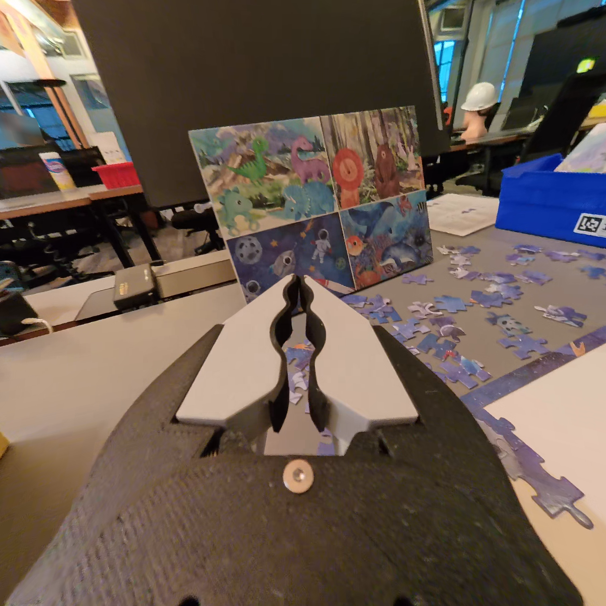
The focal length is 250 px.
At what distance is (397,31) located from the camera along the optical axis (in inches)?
14.41

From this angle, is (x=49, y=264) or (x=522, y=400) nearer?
(x=522, y=400)

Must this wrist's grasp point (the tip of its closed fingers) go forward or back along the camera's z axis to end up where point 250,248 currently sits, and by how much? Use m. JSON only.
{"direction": "forward", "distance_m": 0.140}

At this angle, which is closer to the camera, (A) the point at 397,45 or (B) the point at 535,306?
(B) the point at 535,306

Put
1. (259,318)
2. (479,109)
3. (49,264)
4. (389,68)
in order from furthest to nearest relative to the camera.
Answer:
(479,109), (49,264), (389,68), (259,318)

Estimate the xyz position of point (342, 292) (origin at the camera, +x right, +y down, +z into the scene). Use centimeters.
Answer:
(5.5, -1.4, 34.9)

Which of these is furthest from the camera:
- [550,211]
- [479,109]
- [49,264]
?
[479,109]

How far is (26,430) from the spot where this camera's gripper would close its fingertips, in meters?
0.289

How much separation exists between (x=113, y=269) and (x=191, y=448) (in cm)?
306.5

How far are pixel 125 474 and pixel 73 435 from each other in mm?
241

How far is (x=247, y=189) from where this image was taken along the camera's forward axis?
284mm

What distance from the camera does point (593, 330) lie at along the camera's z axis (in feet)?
0.824

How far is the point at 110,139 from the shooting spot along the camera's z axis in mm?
3314

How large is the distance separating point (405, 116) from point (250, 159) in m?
0.229

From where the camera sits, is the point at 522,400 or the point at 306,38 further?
the point at 306,38

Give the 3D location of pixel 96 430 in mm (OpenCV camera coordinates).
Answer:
(-178, 110, 219)

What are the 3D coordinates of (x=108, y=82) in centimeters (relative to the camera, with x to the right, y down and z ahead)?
(-19.6, -22.2, 25.6)

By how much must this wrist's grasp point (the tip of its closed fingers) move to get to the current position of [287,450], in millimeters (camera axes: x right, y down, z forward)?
(-12, 124, 35)

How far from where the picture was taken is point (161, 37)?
267 mm

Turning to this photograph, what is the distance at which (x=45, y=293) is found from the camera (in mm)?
472

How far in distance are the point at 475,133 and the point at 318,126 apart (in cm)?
280.9

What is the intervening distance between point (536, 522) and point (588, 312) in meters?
0.248

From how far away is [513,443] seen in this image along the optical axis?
17.5 centimetres

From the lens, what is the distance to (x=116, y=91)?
259 mm

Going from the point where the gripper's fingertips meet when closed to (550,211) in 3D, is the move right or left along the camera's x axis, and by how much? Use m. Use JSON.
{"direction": "right", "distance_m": 0.405}

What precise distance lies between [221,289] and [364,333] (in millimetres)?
357

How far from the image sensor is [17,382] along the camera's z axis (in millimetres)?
280
